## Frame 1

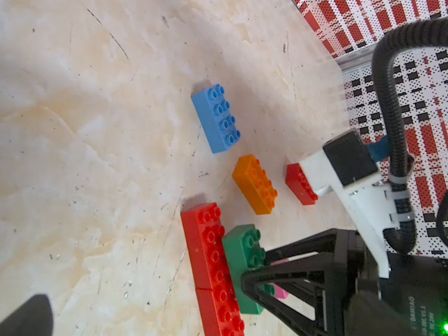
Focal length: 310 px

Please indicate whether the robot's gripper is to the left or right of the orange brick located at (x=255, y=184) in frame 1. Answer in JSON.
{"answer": "left"}

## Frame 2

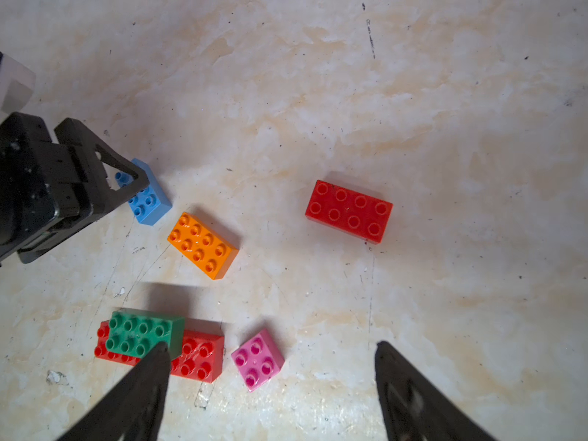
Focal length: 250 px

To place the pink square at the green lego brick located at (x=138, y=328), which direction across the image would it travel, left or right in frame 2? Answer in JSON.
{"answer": "left"}

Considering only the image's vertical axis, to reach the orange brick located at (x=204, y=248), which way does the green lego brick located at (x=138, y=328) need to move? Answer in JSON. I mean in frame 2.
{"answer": "up"}

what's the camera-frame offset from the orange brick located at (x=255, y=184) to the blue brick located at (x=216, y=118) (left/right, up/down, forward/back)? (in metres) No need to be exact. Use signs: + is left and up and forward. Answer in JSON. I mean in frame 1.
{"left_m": 0.05, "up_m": 0.07, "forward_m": -0.03}

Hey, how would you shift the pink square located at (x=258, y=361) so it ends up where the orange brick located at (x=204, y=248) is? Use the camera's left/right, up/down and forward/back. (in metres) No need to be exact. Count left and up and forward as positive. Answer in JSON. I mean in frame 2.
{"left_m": 0.05, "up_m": 0.08, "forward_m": 0.03}

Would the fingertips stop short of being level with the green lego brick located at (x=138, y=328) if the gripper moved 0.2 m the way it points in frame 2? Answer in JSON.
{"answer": false}

